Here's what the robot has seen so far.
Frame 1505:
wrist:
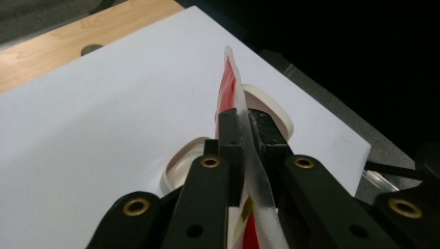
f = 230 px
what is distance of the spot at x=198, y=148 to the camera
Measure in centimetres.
25.6

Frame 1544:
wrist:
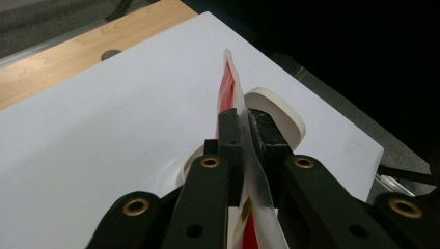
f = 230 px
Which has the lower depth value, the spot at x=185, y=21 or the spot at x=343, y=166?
spot at x=343, y=166

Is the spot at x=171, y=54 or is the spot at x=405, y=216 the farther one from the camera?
spot at x=171, y=54

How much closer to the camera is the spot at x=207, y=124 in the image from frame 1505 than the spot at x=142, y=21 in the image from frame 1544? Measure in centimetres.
11.3

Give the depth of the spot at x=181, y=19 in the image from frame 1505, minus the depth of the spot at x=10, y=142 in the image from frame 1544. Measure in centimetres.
19.2

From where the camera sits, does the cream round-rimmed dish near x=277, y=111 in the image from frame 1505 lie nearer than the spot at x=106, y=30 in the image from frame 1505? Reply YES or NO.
YES

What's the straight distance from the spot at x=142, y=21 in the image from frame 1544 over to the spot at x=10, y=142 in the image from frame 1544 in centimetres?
33.5

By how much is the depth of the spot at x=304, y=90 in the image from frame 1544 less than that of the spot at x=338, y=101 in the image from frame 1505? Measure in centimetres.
94.5

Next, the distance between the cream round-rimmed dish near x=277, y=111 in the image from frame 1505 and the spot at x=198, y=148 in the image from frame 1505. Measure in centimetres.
10.5

